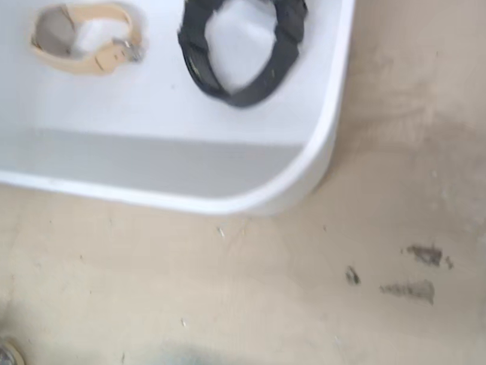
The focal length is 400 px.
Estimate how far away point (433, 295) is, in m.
0.199
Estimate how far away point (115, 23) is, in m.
0.305
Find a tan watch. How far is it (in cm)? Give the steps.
Position in the image: (119, 52)
Endpoints: (30, 38), (141, 38)
Size in the image = 141 - 30 = 111 px
True size ≈ 7.9 cm
Distance = focal length · true size / size in the image = 400 · 7.9 / 111 = 28.5 cm
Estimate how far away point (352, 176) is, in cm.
22.4
